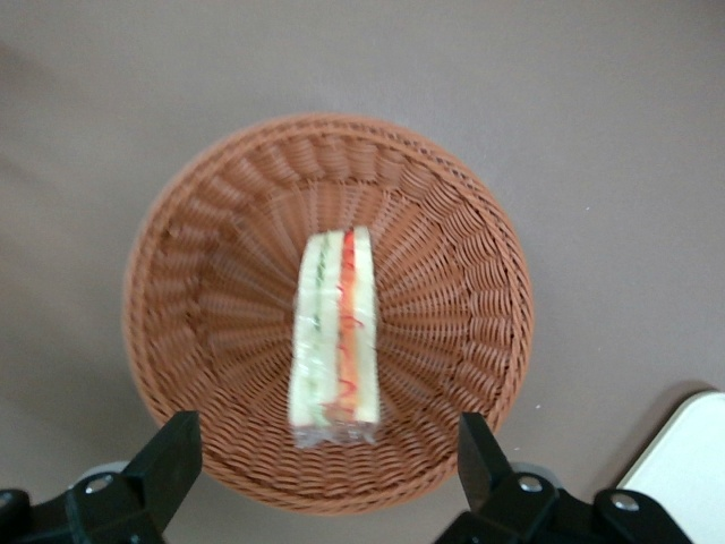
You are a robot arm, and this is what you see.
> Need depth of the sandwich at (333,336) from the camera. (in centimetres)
26.0 centimetres.
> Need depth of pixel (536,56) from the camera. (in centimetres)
33.3 centimetres.
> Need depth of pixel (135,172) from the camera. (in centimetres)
35.1 centimetres.
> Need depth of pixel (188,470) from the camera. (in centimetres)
13.9 centimetres.
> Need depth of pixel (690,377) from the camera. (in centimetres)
37.2 centimetres.
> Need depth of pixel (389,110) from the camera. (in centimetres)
34.1 centimetres.
